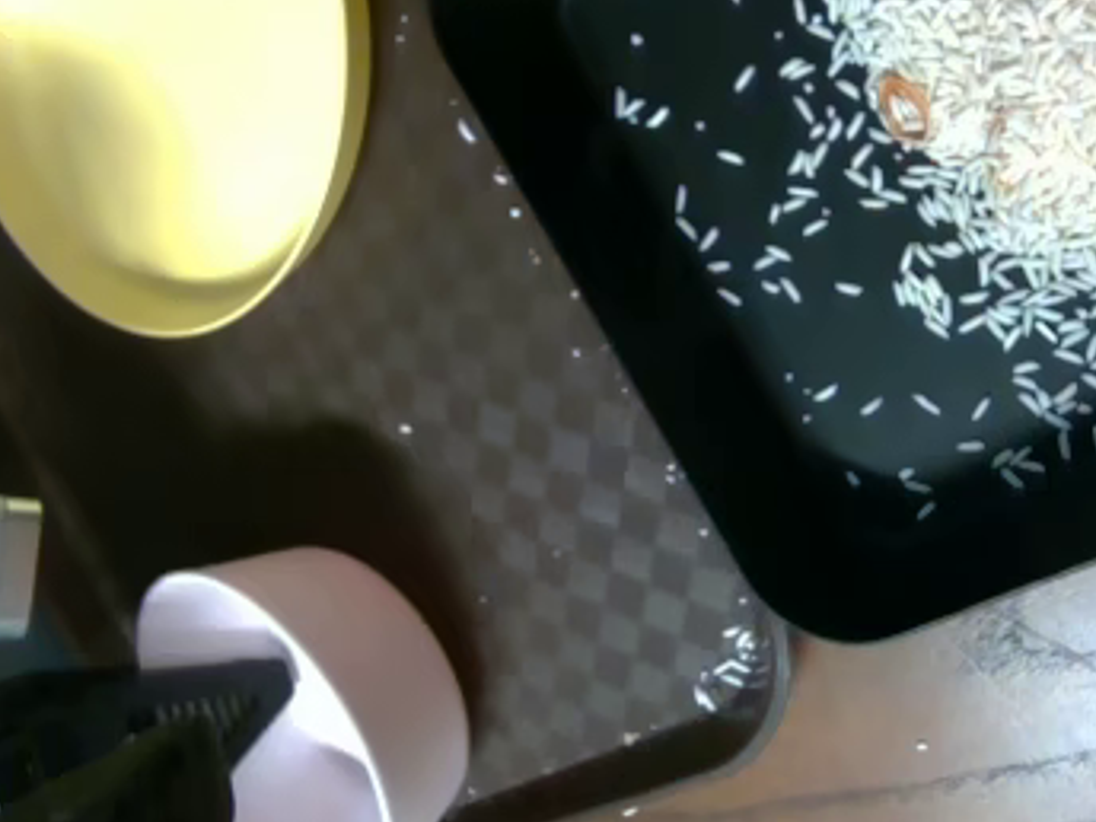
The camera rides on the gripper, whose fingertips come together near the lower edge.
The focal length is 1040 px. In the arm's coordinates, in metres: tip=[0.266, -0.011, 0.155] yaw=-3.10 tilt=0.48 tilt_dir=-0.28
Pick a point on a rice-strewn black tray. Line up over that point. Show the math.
Rice-strewn black tray: pixel (861, 571)
Going straight down, the gripper lands at: (987, 404)
Error right in the picture ≈ -0.024 m
Error up in the picture ≈ -0.042 m
Picture right, in the arm's axes = (cos(yaw), sin(yaw)) = (cos(-3.10), sin(-3.10)) = (-0.999, -0.042)
Picture up, in the arm's axes = (-sin(yaw), cos(yaw)) = (0.042, -0.999)
Move = error right × picture right + error up × picture up = -0.024 × (-0.999, -0.042) + (-0.042) × (0.042, -0.999) = (0.022, 0.043) m
Goal = tip + move = (0.266, -0.011) + (0.022, 0.043) = (0.288, 0.032) m
Length of the move = √(0.022² + 0.043²) = 0.048 m
Lined up before the move (within 0.02 m)? 0.048 ≥ 0.02, so no
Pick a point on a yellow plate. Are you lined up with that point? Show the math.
Yellow plate: pixel (148, 14)
Going straight down, the gripper lands at: (987, 404)
Error right in the picture ≈ -0.261 m
Error up in the picture ≈ 0.095 m
Picture right, in the arm's axes = (cos(yaw), sin(yaw)) = (cos(-3.10), sin(-3.10)) = (-0.999, -0.042)
Picture up, in the arm's axes = (-sin(yaw), cos(yaw)) = (0.042, -0.999)
Move = error right × picture right + error up × picture up = -0.261 × (-0.999, -0.042) + 0.095 × (0.042, -0.999) = (0.265, -0.084) m
Goal = tip + move = (0.266, -0.011) + (0.265, -0.084) = (0.531, -0.095) m
Length of the move = √(0.265² + (-0.084)²) = 0.278 m
Lined up (within 0.02 m)? 0.278 ≥ 0.02, so no
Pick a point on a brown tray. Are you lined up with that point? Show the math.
Brown tray: pixel (403, 422)
Going straight down, the gripper lands at: (987, 404)
Error right in the picture ≈ -0.172 m
Error up in the picture ≈ -0.027 m
Picture right, in the arm's axes = (cos(yaw), sin(yaw)) = (cos(-3.10), sin(-3.10)) = (-0.999, -0.042)
Picture up, in the arm's axes = (-sin(yaw), cos(yaw)) = (0.042, -0.999)
Move = error right × picture right + error up × picture up = -0.172 × (-0.999, -0.042) + (-0.027) × (0.042, -0.999) = (0.171, 0.034) m
Goal = tip + move = (0.266, -0.011) + (0.171, 0.034) = (0.437, 0.023) m
Length of the move = √(0.171² + 0.034²) = 0.174 m
Lined up (within 0.02 m)? 0.174 ≥ 0.02, so no
